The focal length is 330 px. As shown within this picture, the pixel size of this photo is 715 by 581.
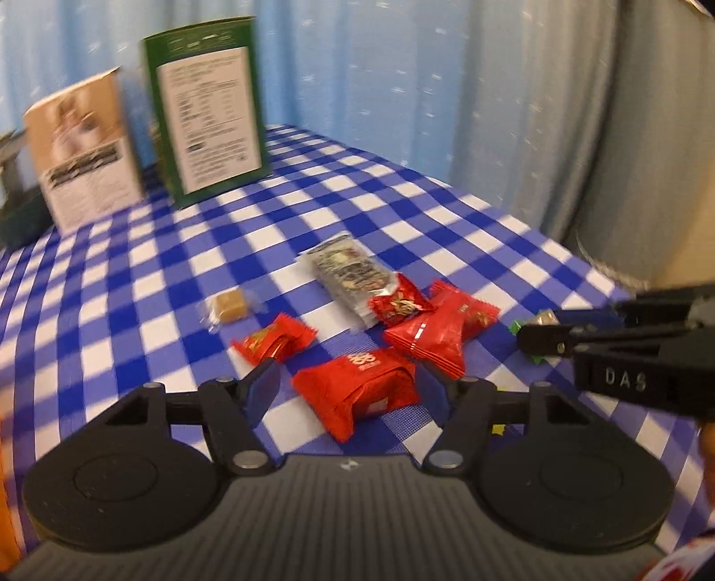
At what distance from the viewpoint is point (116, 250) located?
11.15 inches

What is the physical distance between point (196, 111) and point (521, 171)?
901 mm

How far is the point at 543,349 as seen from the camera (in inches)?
6.51

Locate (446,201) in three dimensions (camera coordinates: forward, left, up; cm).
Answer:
(34.6, -10.6, 8.8)

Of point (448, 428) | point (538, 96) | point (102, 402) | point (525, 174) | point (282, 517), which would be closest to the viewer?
point (282, 517)

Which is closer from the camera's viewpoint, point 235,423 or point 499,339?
point 235,423

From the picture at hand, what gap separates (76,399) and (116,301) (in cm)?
9.4

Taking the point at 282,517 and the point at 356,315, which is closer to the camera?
the point at 282,517

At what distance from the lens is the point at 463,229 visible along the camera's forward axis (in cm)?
30.5

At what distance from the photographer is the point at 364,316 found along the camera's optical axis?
0.674 feet

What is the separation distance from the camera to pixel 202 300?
0.234 m

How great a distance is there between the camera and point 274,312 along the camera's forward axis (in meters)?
0.227

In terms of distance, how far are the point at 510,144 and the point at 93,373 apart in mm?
1006

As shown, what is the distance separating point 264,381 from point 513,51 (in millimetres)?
936

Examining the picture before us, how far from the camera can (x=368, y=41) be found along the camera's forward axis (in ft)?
1.907

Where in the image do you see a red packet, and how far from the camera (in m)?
(358,396), 0.153 m

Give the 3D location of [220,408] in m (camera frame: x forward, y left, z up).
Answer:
(0.078, 0.033, -0.033)

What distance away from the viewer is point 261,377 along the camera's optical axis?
112 millimetres
